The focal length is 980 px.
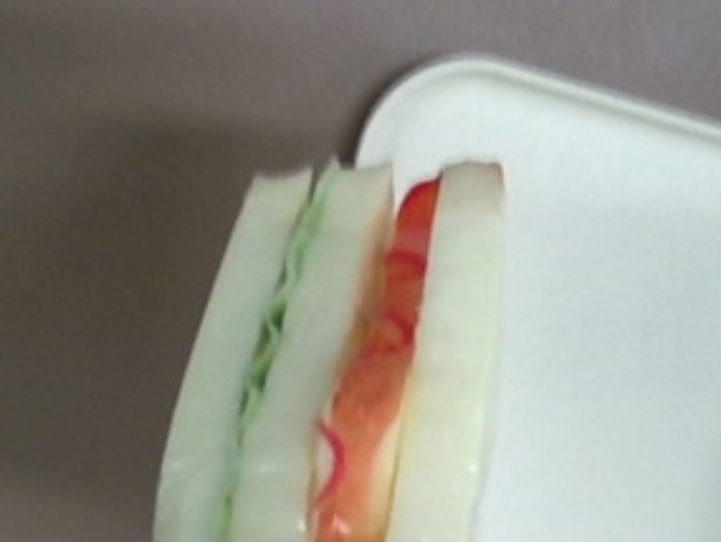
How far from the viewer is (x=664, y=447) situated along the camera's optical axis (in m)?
0.345

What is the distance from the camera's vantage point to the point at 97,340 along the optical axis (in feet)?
1.064

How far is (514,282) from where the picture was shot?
326 mm

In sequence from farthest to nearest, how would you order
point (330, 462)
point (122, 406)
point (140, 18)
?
point (122, 406) > point (140, 18) > point (330, 462)

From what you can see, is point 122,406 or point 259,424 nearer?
point 259,424

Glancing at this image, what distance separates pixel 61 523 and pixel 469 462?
242 millimetres

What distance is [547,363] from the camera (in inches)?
13.15

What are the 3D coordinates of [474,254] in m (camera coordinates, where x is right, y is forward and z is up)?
(0.018, 0.156, 0.002)

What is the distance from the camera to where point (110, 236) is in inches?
12.43

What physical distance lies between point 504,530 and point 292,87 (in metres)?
0.173

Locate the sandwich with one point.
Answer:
[337,462]

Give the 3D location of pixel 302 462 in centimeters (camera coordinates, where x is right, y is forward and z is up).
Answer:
(-0.8, 13.6, -2.7)

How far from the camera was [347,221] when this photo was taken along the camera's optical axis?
16.3 centimetres

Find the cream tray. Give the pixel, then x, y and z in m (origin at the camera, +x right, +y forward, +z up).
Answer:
[679, 363], at (0.112, 0.336, -0.033)

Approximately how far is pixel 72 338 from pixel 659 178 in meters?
0.198

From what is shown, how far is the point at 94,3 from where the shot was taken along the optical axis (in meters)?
0.297

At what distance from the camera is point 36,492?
33.8 centimetres

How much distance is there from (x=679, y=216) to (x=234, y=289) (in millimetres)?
207
